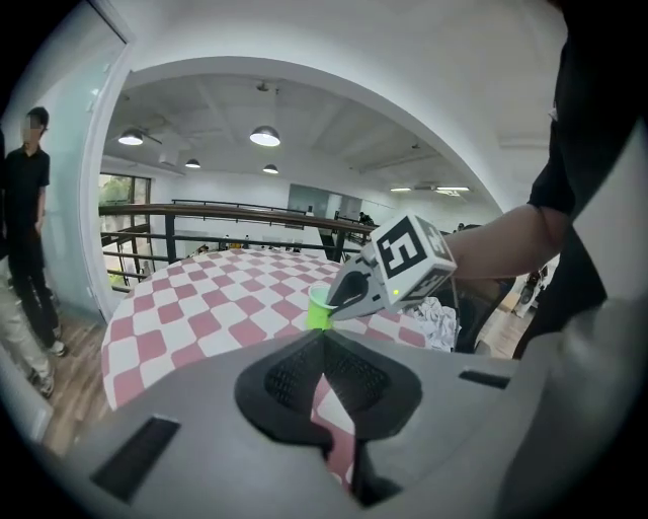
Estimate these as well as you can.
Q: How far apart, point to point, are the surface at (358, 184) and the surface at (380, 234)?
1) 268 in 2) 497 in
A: 1
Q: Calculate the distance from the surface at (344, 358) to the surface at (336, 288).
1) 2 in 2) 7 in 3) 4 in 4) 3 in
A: 2
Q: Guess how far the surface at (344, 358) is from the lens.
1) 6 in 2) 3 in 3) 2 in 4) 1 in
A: 2
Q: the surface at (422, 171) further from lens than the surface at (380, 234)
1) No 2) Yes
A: 2
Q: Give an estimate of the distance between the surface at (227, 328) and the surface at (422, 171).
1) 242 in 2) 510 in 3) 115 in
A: 1
